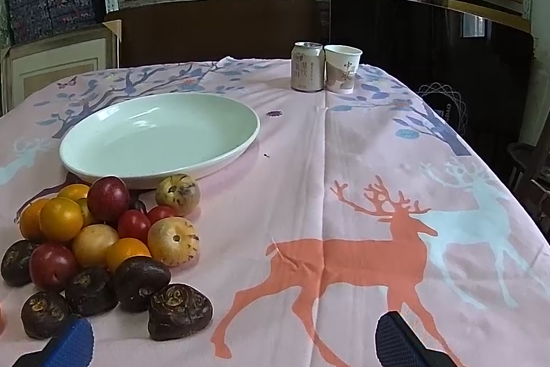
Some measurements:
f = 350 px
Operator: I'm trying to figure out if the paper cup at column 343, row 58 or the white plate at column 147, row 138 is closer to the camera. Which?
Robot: the white plate
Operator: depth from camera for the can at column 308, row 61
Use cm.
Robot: 59.2 centimeters
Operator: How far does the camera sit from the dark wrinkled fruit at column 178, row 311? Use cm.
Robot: 21.9 centimeters
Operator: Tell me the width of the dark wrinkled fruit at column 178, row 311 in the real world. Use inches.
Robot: 1.6 inches
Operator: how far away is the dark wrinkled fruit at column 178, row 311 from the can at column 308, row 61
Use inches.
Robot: 21.1 inches
